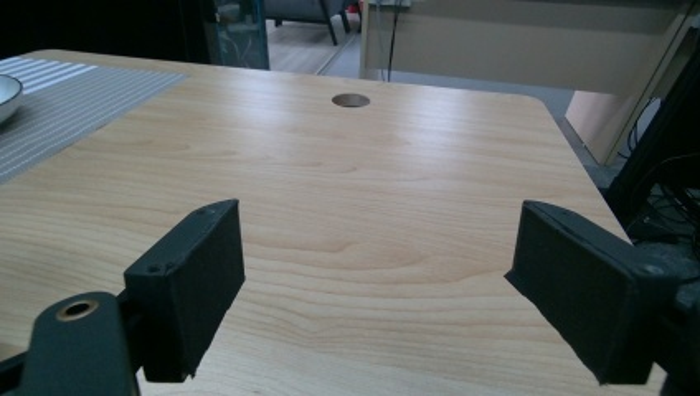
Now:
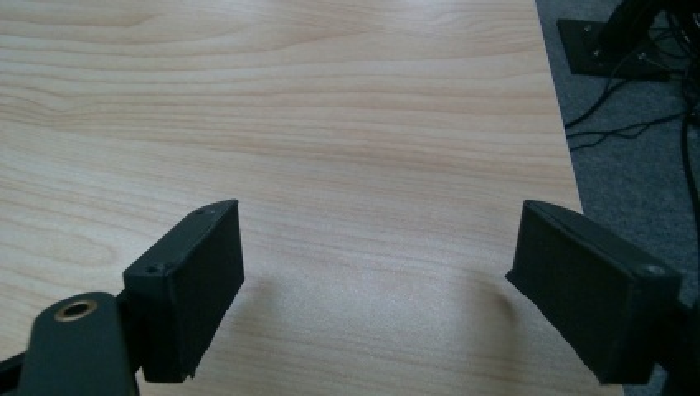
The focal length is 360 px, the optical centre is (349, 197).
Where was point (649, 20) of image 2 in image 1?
[647, 191]
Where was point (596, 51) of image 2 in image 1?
hidden
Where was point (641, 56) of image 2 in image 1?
[646, 220]
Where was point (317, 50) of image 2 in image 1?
[487, 283]
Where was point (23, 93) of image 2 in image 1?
[277, 312]
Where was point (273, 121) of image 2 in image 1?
[480, 351]
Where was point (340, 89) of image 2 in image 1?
[520, 323]
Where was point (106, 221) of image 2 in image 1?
out of view
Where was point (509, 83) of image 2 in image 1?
hidden
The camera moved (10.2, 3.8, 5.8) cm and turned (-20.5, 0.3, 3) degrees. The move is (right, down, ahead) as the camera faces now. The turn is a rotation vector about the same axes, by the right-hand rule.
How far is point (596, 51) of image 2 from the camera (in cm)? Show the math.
Same point in image 1: hidden, so can't triangulate
Depth ≈ 129.8 cm
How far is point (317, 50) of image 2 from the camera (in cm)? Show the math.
Same point in image 1: (487, 283)
Lens distortion: small
Without the rotation = (487, 283) rotated by (20.5, -0.3, -3) degrees = (483, 145)
Shift in x = 483 - 317 = 166 px
Pixels from centre = 483 - 349 = 134 px
Depth = (focal length · move right - pixels from centre · move ahead) / shift = (360 · 10.2 - 134 · 5.8) / 166 = (3672 - 777.2) / 166 = 2894.8 / 166 = 17.4 cm
